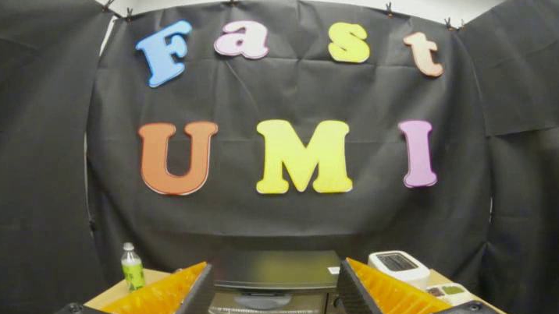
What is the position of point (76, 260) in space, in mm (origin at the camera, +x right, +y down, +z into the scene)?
(-782, 441, 668)

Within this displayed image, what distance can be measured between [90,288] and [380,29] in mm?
1918

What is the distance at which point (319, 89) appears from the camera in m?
1.00

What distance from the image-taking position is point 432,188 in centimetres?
89.7

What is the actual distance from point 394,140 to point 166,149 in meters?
0.88

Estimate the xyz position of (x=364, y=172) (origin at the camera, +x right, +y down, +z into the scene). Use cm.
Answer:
(31.6, 6.3, 90.8)

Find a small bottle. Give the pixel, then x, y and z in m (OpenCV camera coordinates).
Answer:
(131,267), at (-0.402, 0.337, 0.545)

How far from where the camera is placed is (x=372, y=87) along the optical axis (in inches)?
40.05

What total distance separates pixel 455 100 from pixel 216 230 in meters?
1.22

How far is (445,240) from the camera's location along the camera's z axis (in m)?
0.85

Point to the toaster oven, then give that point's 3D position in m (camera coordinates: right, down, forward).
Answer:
(274, 294), at (-0.009, 0.296, 0.415)

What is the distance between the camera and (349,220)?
0.85 m

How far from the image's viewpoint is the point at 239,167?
90.5 cm

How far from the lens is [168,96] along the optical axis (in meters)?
0.96

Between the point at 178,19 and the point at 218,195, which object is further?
the point at 178,19

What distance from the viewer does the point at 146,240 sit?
2.666 feet

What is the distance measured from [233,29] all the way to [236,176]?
0.79m

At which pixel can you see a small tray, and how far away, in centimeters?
[450, 291], 53.4 centimeters

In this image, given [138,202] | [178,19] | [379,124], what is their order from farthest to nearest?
1. [178,19]
2. [379,124]
3. [138,202]

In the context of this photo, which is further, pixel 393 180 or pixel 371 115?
pixel 371 115
